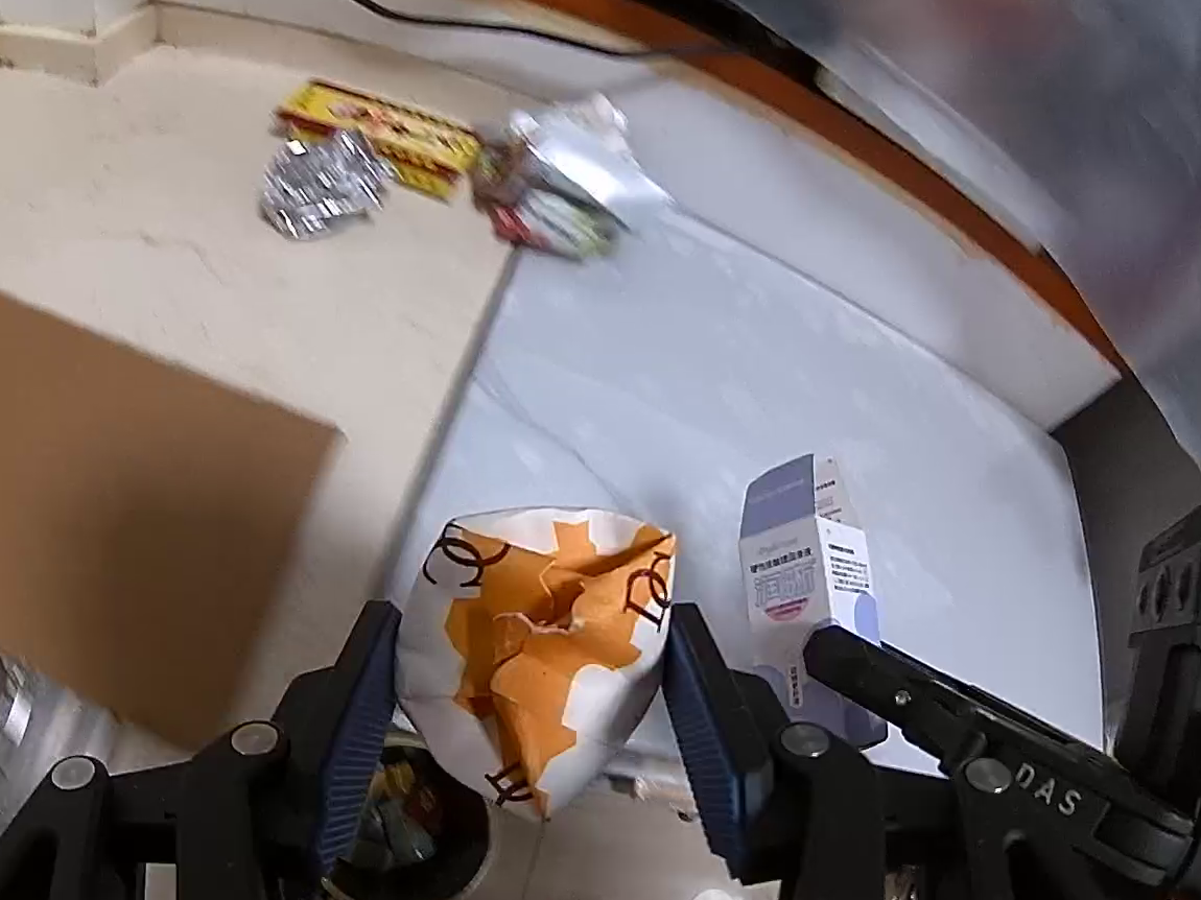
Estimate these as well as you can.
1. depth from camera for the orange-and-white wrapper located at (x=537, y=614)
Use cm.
10.1 centimeters from the camera.
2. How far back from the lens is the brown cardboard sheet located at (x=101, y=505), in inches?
10.2 inches, roughly.
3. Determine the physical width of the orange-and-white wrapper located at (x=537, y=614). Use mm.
46 millimeters, roughly.
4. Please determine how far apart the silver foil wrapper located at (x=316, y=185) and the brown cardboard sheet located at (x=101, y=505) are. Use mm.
Around 232 millimeters, point to point.
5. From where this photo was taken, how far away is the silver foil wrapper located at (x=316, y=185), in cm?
The silver foil wrapper located at (x=316, y=185) sits about 36.5 centimeters away.
